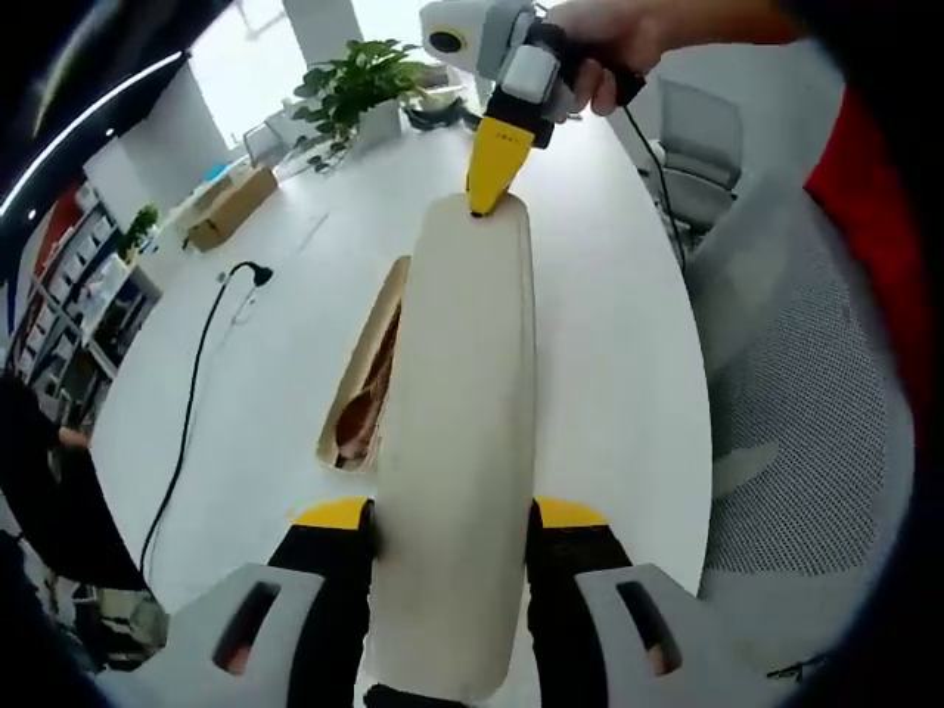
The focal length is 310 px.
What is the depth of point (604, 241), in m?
0.335
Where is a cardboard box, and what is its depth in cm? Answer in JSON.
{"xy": [233, 207], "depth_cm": 62.4}
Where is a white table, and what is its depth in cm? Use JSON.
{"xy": [605, 382], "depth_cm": 24.0}
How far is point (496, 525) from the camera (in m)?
0.089
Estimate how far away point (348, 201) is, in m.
0.526
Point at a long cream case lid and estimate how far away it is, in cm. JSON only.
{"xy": [456, 441], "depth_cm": 9.9}
